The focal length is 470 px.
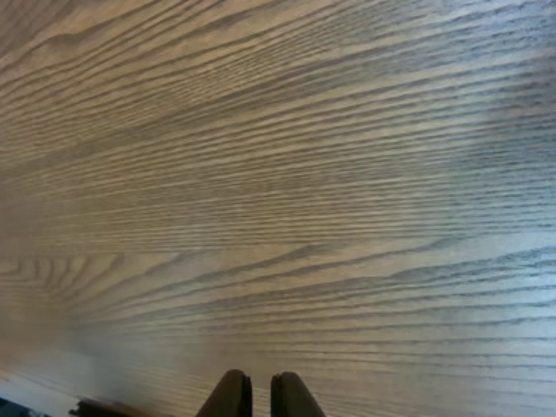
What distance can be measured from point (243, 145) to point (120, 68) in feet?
0.295

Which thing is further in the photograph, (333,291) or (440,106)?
(333,291)

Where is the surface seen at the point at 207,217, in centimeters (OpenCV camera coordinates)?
(-4.4, 0.6, 29.3)

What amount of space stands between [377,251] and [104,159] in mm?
194

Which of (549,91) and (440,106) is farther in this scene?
(440,106)

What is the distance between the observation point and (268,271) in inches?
11.31

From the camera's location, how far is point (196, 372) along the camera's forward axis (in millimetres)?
388

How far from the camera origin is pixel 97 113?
302mm

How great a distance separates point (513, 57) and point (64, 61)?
25.5 cm

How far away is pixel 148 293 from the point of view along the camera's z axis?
0.369 metres

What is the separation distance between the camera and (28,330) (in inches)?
21.65

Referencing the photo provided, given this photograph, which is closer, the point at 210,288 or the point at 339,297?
the point at 339,297

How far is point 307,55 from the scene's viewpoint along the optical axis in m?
0.211

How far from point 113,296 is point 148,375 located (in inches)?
3.69

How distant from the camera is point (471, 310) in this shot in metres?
0.227

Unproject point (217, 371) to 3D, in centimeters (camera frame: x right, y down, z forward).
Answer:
(-4.8, 13.0, 36.9)

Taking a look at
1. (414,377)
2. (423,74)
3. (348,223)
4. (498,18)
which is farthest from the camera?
(414,377)

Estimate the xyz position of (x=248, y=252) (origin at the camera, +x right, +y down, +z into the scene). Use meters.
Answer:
(-0.019, 0.027, 0.289)

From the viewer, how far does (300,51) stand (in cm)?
21.2

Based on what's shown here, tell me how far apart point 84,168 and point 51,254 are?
0.133 meters

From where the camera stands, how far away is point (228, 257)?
0.300m

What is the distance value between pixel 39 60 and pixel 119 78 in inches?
2.89

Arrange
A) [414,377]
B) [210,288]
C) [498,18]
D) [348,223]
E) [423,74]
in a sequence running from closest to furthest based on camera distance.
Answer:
1. [498,18]
2. [423,74]
3. [348,223]
4. [414,377]
5. [210,288]
